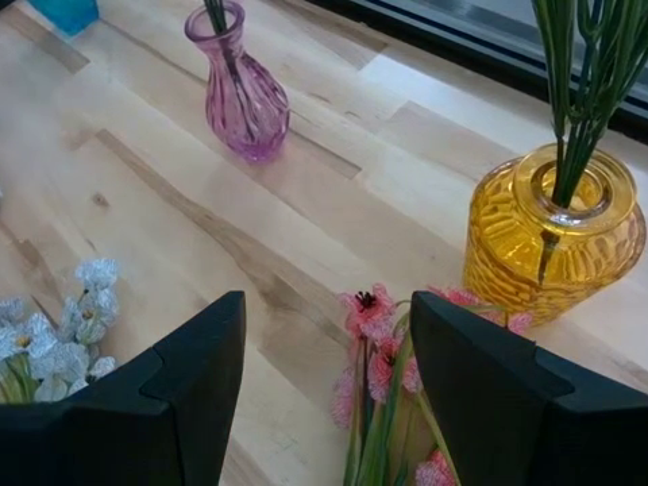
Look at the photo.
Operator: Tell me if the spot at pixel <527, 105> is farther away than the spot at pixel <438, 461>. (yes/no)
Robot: Yes
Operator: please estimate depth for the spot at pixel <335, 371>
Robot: Roughly 25.6 centimeters
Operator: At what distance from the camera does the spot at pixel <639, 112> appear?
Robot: Roughly 29.5 centimeters
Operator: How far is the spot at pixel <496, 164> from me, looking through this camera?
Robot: Roughly 31.0 centimeters
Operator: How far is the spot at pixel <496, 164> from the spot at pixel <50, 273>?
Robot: Roughly 33.4 centimeters
